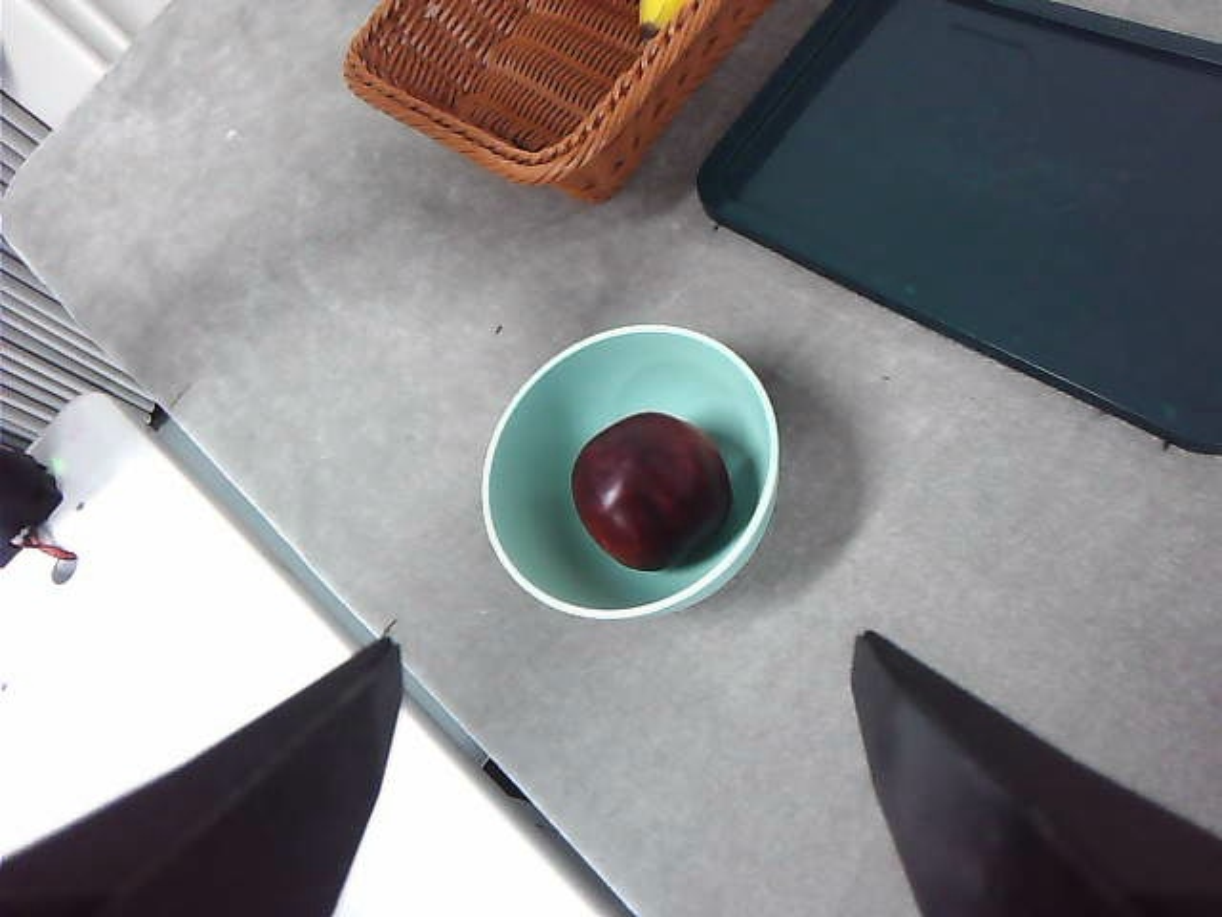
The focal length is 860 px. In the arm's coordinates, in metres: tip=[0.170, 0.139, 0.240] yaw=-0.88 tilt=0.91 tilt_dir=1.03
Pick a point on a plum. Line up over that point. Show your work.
Plum: at (650, 490)
Going straight down, the gripper lands at: (861, 804)
Error right in the picture ≈ -0.055 m
Error up in the picture ≈ 0.103 m
Picture right, in the arm's axes = (cos(yaw), sin(yaw)) = (cos(-0.88), sin(-0.88)) = (0.637, -0.771)
Picture up, in the arm's axes = (-sin(yaw), cos(yaw)) = (0.771, 0.637)
Move = error right · picture right + error up · picture up = -0.055 · (0.637, -0.771) + 0.103 · (0.771, 0.637) = (0.044, 0.108) m
Goal = tip + move = (0.170, 0.139) + (0.044, 0.108) = (0.214, 0.247) m
Length of the move = √(0.044² + 0.108²) = 0.117 m
Lined up to begin with (within 0.02 m)? 0.117 ≥ 0.02, so no
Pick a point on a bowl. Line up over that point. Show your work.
Bowl: at (526, 449)
Going straight down, the gripper lands at: (861, 804)
Error right in the picture ≈ -0.110 m
Error up in the picture ≈ 0.131 m
Picture right, in the arm's axes = (cos(yaw), sin(yaw)) = (cos(-0.88), sin(-0.88)) = (0.637, -0.771)
Picture up, in the arm's axes = (-sin(yaw), cos(yaw)) = (0.771, 0.637)
Move = error right · picture right + error up · picture up = -0.110 · (0.637, -0.771) + 0.131 · (0.771, 0.637) = (0.031, 0.168) m
Goal = tip + move = (0.170, 0.139) + (0.031, 0.168) = (0.201, 0.307) m
Length of the move = √(0.031² + 0.168²) = 0.171 m
Lined up to begin with (within 0.02 m)? 0.171 ≥ 0.02, so no
